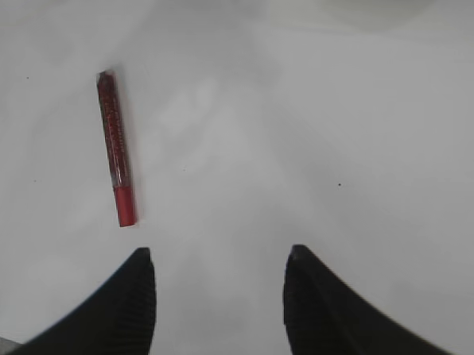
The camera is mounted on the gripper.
The red glue is on the left or the right of the end effector?
left
How far should the end effector advance along its axis to be level with the red glue?
0.198 meters
